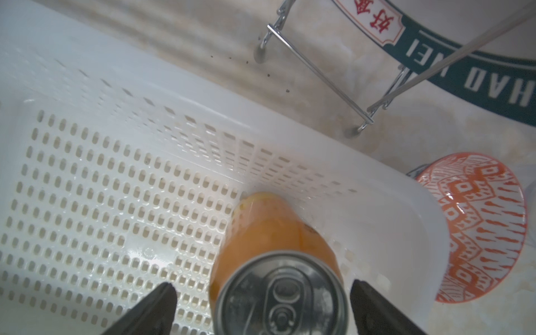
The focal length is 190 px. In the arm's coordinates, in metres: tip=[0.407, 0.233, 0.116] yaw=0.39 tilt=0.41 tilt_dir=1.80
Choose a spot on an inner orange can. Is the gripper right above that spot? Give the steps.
Inner orange can: at (275, 232)
Where the gripper would land: (265, 283)
Error right in the image ≈ 0.004 m
Error up in the image ≈ 0.025 m
Image right, in the arm's axes = (cos(yaw), sin(yaw)) = (cos(0.39), sin(0.39)) = (0.925, 0.380)
Image up, in the arm's axes = (-sin(yaw), cos(yaw)) = (-0.380, 0.925)
Move = error right × image right + error up × image up = 0.004 × (0.925, 0.380) + 0.025 × (-0.380, 0.925) = (-0.006, 0.025) m
Goal = tip + move = (0.407, 0.233) + (-0.006, 0.025) = (0.401, 0.258) m
Distance to move = √((-0.006)² + 0.025²) = 0.026 m
Lined up (within 0.02 m)? 0.026 ≥ 0.02, so no
